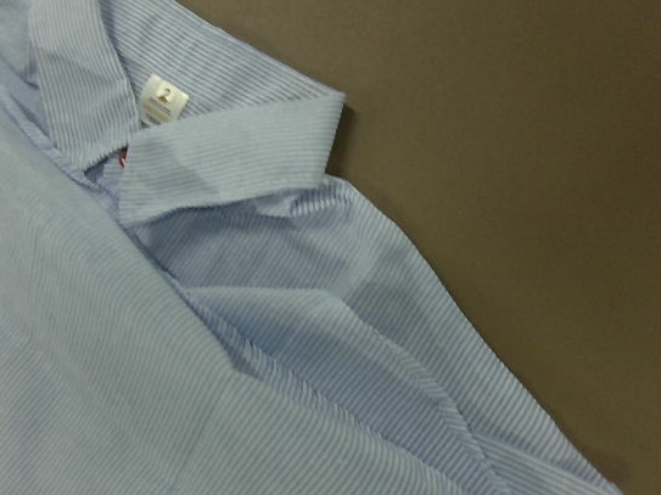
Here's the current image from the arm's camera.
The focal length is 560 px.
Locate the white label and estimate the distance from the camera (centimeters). x=162, y=100, 27.3 cm
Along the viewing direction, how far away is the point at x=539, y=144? 24.3 cm
